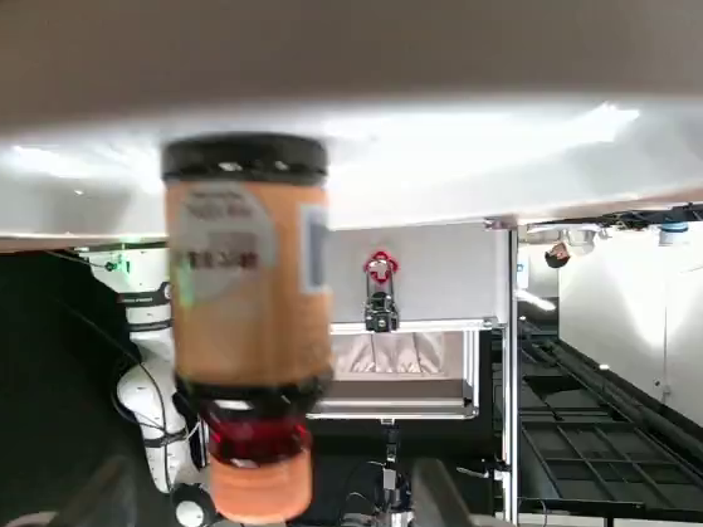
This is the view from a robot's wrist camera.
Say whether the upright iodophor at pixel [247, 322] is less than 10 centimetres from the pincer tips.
yes
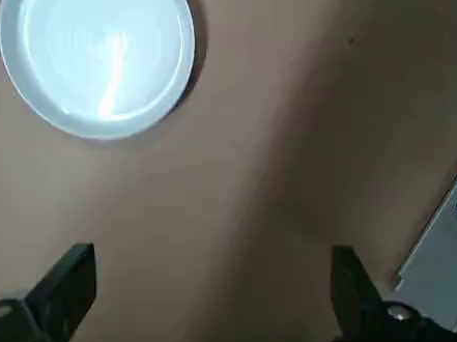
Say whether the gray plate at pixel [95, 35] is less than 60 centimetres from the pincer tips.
yes
